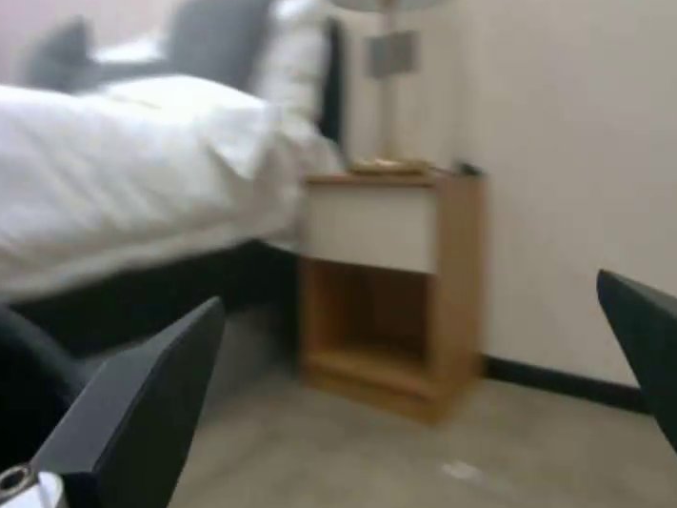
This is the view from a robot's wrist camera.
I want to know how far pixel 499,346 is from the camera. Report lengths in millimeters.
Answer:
Depth: 1297 millimeters.
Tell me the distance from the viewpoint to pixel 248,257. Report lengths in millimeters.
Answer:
Maybe 1238 millimeters.
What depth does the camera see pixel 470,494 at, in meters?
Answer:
I'd say 0.856 meters.
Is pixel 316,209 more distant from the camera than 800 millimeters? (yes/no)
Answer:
Yes
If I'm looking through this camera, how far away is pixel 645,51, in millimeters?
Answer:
Depth: 1023 millimeters.
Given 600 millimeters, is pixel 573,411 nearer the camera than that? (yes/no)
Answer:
No
